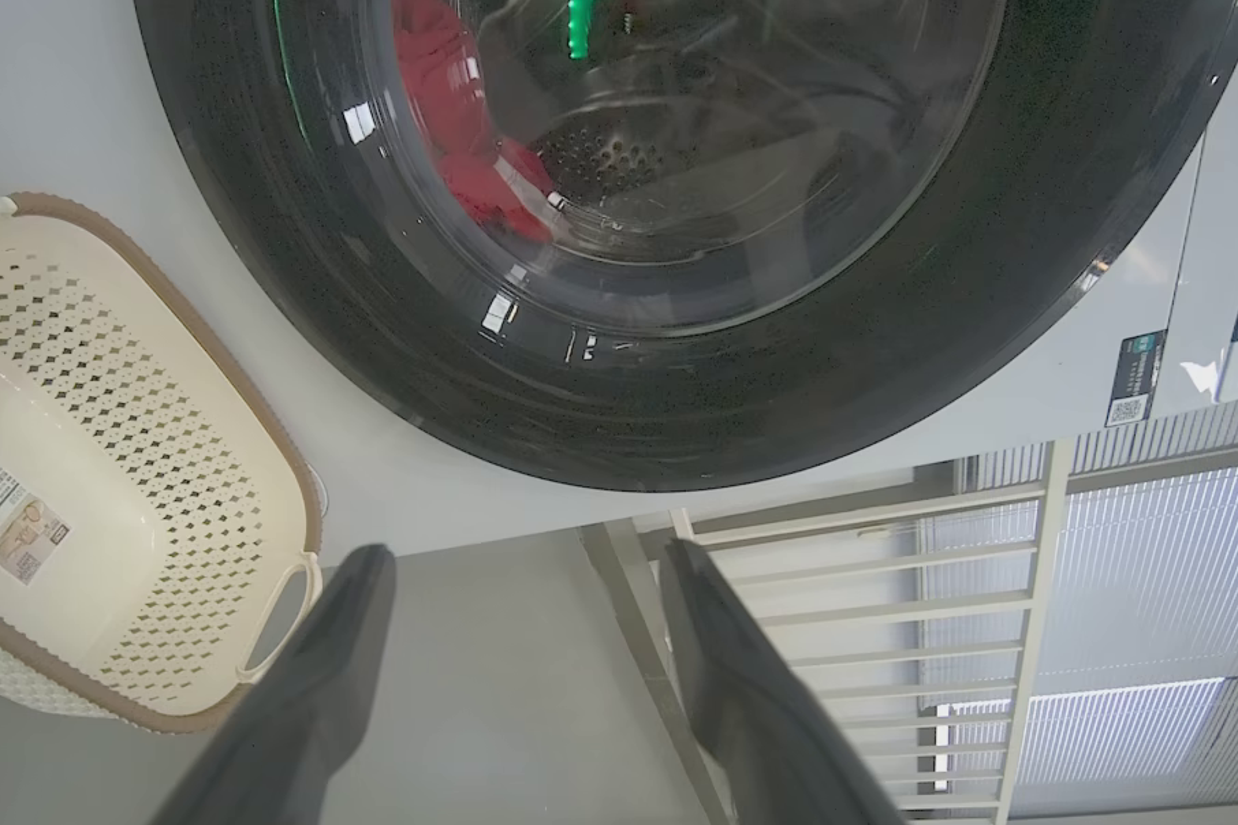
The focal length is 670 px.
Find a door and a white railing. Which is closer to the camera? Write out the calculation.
Door: pixel (745, 411), depth ≈ 40.5 cm
White railing: pixel (879, 619), depth ≈ 182.0 cm
Compare the depths: 40.5 < 182.0
Closer: door
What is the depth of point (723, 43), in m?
0.367
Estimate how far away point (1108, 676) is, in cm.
192.0
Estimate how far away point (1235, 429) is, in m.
1.324
